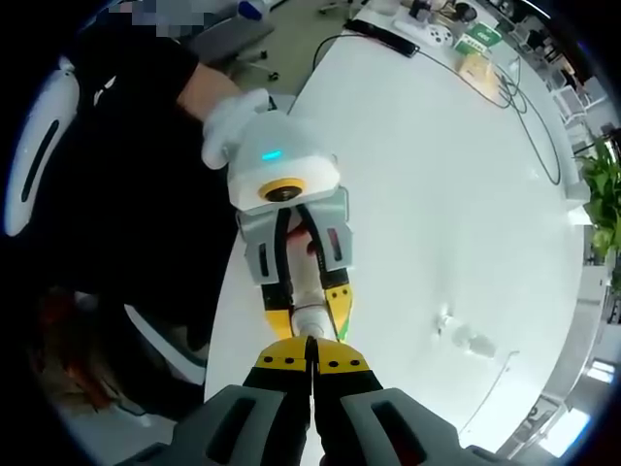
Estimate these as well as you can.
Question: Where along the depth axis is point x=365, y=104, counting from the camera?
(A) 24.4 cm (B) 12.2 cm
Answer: A

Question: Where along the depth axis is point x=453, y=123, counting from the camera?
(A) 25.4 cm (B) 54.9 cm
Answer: A

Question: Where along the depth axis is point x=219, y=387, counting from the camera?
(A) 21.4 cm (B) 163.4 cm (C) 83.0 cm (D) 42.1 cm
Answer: A

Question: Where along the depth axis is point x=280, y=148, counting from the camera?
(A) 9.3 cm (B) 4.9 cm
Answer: A

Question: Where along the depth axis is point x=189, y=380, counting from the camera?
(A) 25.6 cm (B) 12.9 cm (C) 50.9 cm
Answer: A

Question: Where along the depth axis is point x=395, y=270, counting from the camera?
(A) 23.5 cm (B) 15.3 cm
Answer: A

